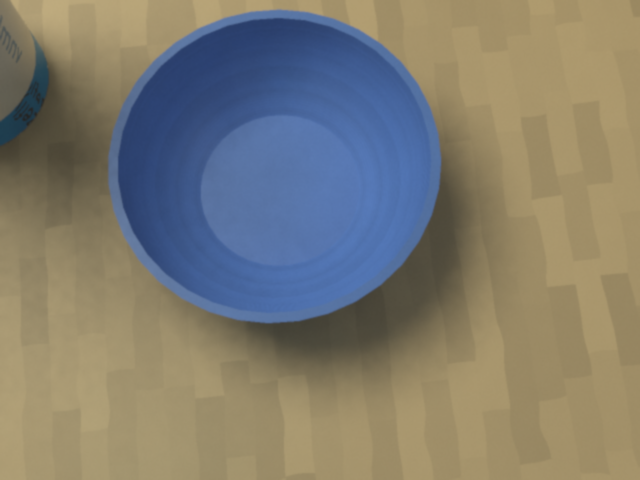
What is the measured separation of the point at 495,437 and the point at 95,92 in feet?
0.593

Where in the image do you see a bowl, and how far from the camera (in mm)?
(274, 166), 317 mm

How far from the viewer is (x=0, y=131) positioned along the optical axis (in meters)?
0.312

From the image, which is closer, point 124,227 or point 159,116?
point 124,227

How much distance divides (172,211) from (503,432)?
0.420ft

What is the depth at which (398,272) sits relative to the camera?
31.0cm

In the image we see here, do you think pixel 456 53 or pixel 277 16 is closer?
pixel 277 16

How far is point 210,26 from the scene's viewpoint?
0.984 ft

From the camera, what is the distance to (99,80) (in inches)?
13.05

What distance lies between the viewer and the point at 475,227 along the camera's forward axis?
31.4 centimetres

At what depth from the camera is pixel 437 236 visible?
313mm

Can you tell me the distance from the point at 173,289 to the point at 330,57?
94 mm

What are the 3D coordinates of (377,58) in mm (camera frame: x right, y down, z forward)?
(18, -58, 298)

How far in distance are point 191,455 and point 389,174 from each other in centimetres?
11.1

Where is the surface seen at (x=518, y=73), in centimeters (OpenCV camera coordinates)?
(7.0, -5.9, 32.9)

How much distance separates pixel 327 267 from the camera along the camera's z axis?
30.3cm

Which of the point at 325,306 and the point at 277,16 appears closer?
the point at 325,306

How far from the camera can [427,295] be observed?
308 millimetres
